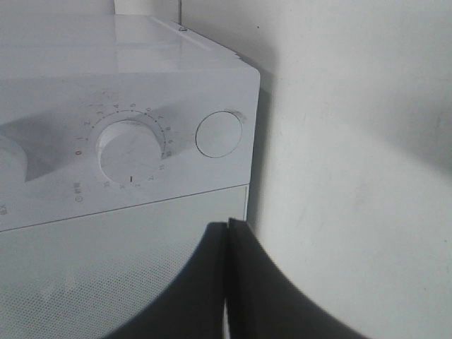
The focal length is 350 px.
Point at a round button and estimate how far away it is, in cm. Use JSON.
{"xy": [219, 134], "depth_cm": 24.5}
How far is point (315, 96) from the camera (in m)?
0.217
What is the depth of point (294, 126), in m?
0.241
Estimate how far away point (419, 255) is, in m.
0.162
